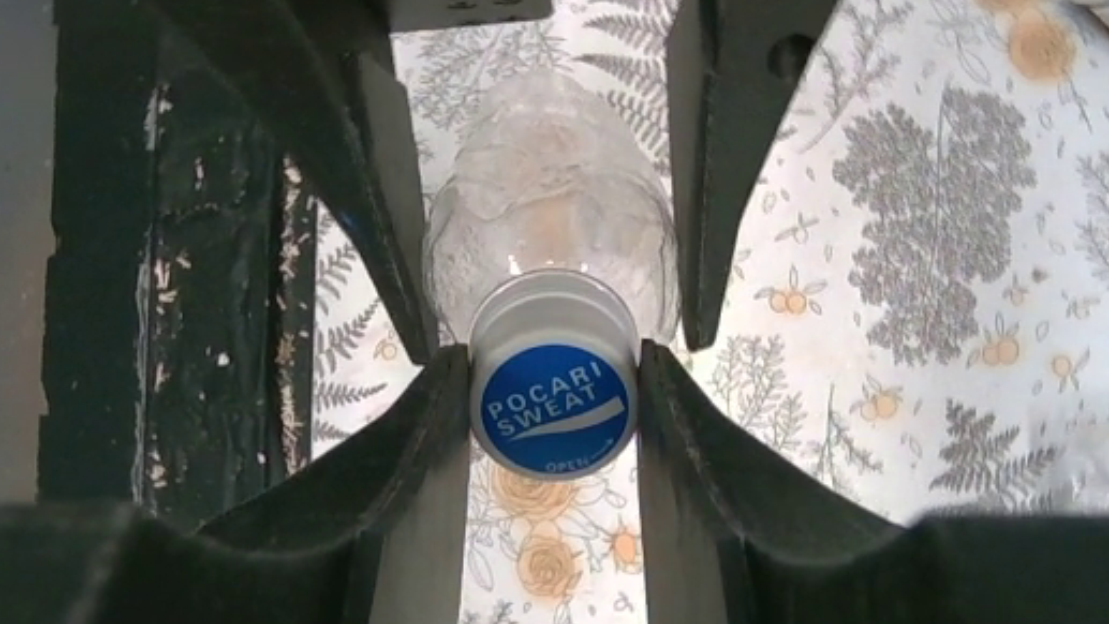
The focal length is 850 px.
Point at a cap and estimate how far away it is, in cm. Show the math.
Pixel: (554, 335)
Endpoints: (554, 271), (554, 479)
Size in the image = 479 - 271 = 208 px
Real size ~ 3.6 cm
Distance = focal length * real size / size in the image = 850 * 3.6 / 208 = 14.7 cm
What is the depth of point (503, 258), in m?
0.165
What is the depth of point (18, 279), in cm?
43.2
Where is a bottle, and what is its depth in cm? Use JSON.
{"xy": [550, 249], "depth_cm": 16.4}
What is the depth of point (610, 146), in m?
0.192
